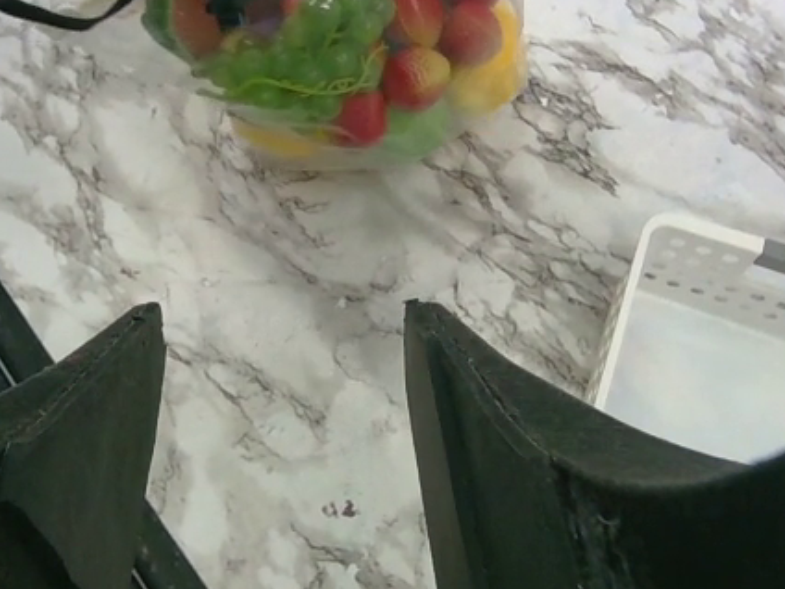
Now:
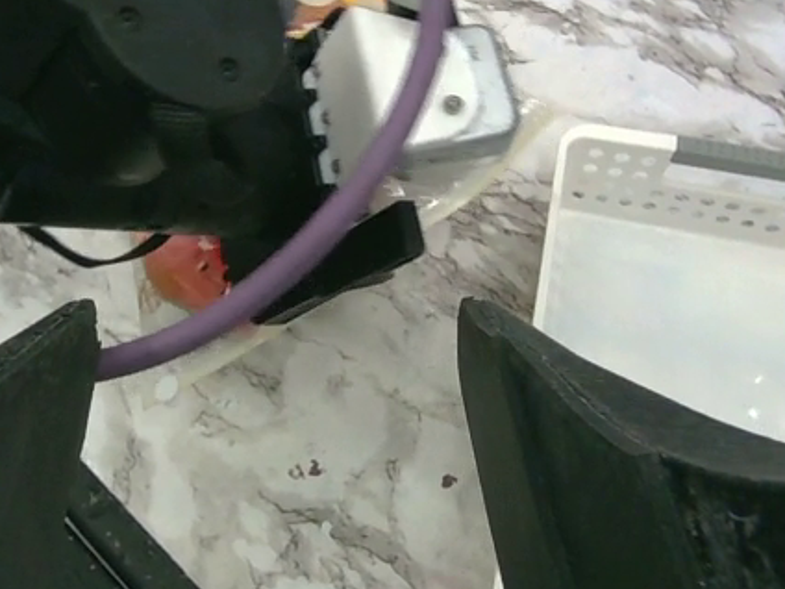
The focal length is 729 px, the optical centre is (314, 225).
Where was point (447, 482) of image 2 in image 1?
hidden
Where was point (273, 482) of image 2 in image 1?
[306, 516]
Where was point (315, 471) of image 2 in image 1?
[349, 512]
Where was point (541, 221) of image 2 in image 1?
[607, 295]
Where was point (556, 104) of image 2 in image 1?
[638, 177]
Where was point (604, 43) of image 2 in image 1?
[695, 120]
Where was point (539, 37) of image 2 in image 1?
[629, 105]
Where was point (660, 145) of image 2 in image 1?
[745, 245]
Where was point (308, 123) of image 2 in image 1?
moved
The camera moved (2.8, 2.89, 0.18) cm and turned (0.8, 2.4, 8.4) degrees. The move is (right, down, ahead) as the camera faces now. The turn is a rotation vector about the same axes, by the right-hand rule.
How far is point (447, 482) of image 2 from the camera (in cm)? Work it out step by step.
Same point in image 1: hidden, so can't triangulate
Depth: about 42.5 cm
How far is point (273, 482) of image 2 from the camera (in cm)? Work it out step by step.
Same point in image 1: (306, 516)
Lens distortion: small
Corrected for the turn = (306, 516) rotated by (-0.8, -2.4, -8.4) degrees = (319, 528)
Parallax in x = 319 - 273 = 46 px
Pixels from centre = 319 - 314 = 5 px
Depth = (focal length * move right - pixels from centre * move ahead) / parallax = (729 * 2.8 - 5 * 0.18) / 46 = (2041.2 - 0.9) / 46 = 2040.3 / 46 = 44.4 cm
